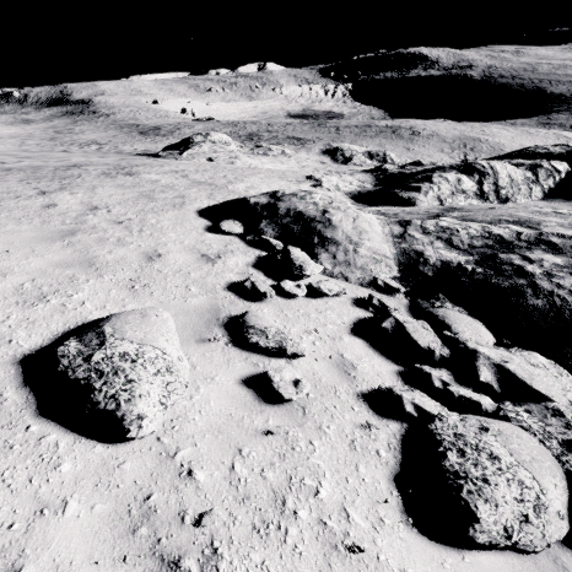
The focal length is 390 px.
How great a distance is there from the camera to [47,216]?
8.45 m

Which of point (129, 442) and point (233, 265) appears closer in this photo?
point (129, 442)

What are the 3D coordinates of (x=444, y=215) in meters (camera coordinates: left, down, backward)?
(-5.21, -2.36, -13.50)

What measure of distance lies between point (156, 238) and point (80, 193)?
4526 millimetres

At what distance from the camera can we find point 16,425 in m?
3.30

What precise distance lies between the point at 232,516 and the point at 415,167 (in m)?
29.5

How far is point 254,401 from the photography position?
4.32 metres

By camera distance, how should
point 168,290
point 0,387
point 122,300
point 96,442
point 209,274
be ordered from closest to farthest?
point 96,442, point 0,387, point 122,300, point 168,290, point 209,274

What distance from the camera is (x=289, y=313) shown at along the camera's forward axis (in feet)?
21.1

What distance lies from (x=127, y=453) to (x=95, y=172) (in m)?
15.3

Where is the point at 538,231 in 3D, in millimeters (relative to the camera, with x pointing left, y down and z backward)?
(-6243, -1378, -10378)

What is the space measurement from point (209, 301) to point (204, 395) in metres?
2.18

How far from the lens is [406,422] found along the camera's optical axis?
469 centimetres

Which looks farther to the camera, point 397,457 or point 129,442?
point 397,457

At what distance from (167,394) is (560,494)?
3.92 meters

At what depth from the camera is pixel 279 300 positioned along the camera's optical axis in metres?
6.80

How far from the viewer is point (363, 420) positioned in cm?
453

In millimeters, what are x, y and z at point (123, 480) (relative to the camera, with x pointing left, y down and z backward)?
(1319, 1567, -3090)

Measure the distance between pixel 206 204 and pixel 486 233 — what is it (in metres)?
7.80

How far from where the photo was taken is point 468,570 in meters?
3.25

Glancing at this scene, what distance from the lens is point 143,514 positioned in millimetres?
2892

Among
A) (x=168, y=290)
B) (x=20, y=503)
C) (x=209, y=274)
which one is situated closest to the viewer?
(x=20, y=503)
